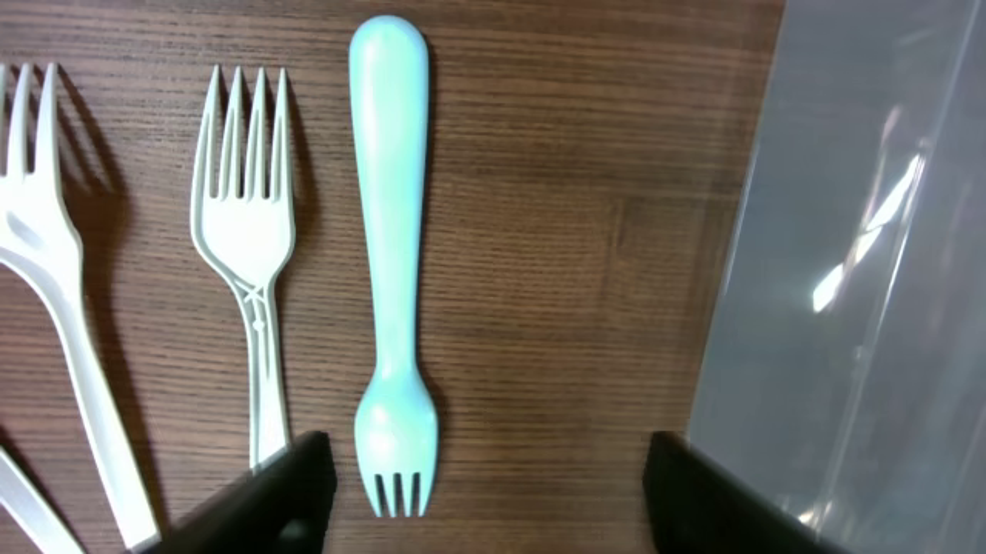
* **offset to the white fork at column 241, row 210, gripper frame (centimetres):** 7 left; 3 up; 7 forward
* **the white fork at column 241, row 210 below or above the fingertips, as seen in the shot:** above
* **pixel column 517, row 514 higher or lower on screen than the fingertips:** lower
